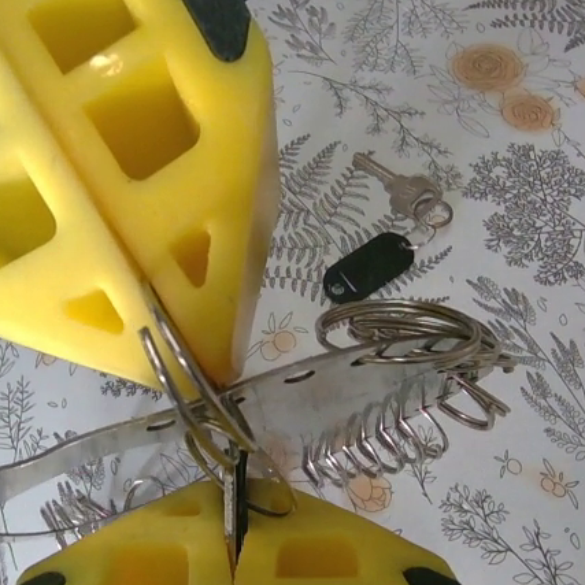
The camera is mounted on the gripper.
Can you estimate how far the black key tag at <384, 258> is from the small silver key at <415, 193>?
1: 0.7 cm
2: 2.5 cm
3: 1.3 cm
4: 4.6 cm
4
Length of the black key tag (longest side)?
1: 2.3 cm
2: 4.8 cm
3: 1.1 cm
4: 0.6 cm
2
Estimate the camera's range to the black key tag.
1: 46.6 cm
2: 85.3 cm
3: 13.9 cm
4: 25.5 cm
4
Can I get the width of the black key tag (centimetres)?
2.2 cm
